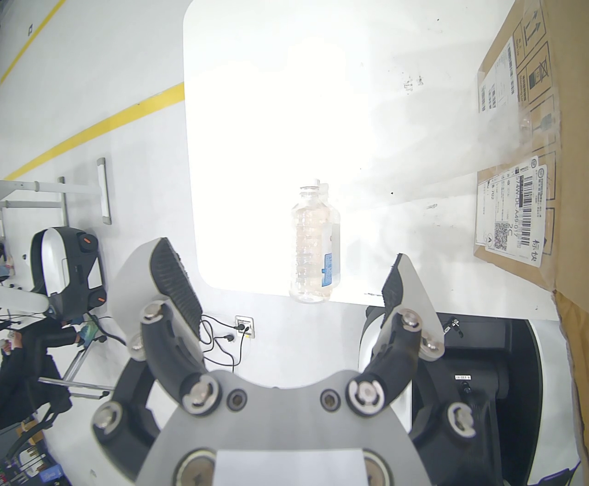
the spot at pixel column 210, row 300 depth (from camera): 122.6 cm
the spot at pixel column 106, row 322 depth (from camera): 172.0 cm
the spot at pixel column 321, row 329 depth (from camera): 101.0 cm
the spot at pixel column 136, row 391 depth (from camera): 7.2 cm
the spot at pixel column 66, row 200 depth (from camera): 166.4 cm
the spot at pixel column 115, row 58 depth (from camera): 133.0 cm
